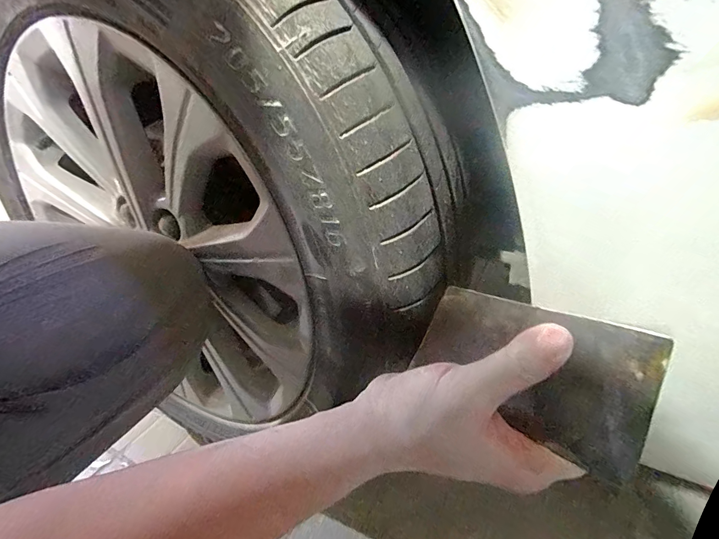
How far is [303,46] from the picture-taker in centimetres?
20.6

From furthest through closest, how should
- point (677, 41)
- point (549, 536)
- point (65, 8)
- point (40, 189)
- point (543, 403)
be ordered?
1. point (40, 189)
2. point (549, 536)
3. point (65, 8)
4. point (543, 403)
5. point (677, 41)

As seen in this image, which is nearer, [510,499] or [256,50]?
[256,50]

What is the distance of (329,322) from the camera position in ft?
0.911

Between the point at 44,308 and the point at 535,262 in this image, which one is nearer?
the point at 535,262

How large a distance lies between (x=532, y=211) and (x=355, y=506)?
420 mm

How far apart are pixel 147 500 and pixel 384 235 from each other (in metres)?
0.191

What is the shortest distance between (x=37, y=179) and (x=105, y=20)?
10.56 inches

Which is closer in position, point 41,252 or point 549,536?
point 41,252

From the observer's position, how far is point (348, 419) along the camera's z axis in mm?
210

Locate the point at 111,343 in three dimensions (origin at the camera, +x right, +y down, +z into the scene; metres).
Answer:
(-0.177, 0.053, 0.261)

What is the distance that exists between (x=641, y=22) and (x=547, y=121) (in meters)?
0.036

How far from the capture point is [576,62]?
0.408 feet

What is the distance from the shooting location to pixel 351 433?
0.203 metres

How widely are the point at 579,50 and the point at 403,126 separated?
0.402 ft

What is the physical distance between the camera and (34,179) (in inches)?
16.98

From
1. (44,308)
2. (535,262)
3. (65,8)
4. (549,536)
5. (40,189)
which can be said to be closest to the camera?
(535,262)

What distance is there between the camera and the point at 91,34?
0.911 feet

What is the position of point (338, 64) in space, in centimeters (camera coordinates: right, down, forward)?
(-1.2, -11.8, 21.0)

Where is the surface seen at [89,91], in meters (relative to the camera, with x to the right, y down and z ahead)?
(-0.229, -0.151, 0.312)

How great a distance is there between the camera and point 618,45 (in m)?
0.117

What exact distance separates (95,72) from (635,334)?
16.11 inches

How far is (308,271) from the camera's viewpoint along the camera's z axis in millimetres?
267
